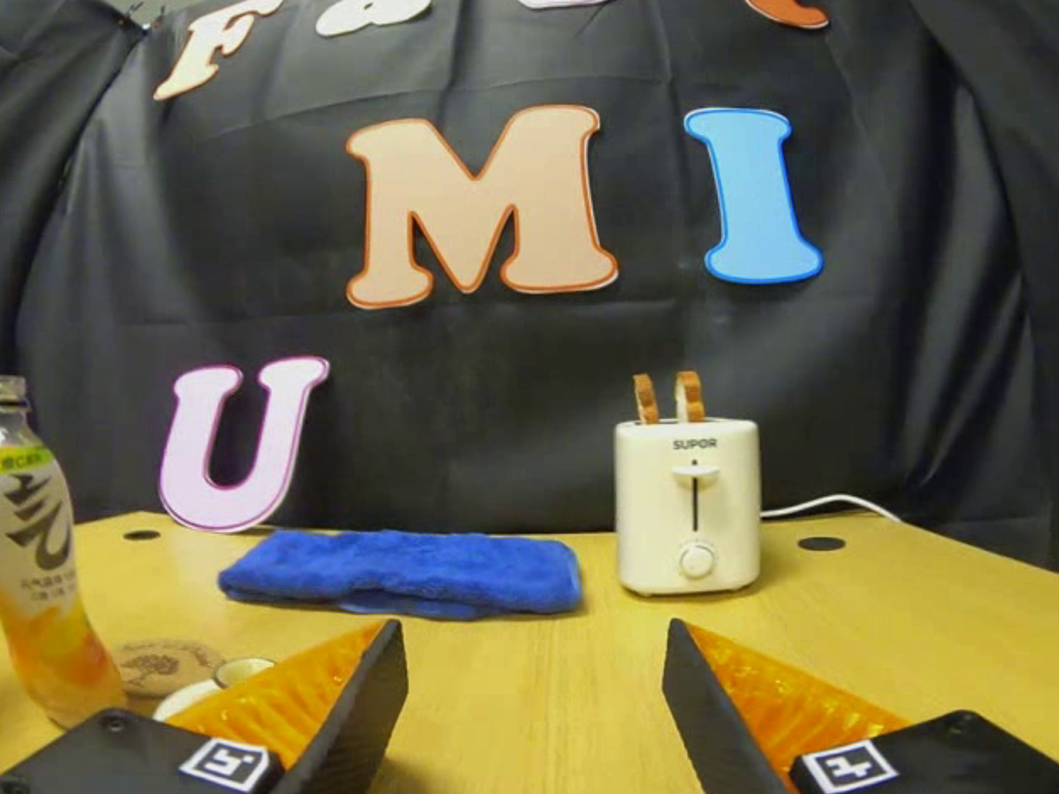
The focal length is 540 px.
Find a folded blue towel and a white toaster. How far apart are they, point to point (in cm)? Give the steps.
Folded blue towel: pixel (401, 570), depth ≈ 45.5 cm
White toaster: pixel (686, 504), depth ≈ 46.2 cm
Gap in the image plane ≈ 26.7 cm
Depth gap = 46.2 - 45.5 = 0.7 cm
Total distance = √(gap in the image plane² + depth gap²) = √(26.7² + 0.7²) = 26.7 cm
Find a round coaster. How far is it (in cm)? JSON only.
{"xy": [169, 661], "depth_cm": 28.0}
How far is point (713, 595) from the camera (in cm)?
46.0
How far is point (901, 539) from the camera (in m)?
0.547
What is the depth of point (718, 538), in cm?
45.5
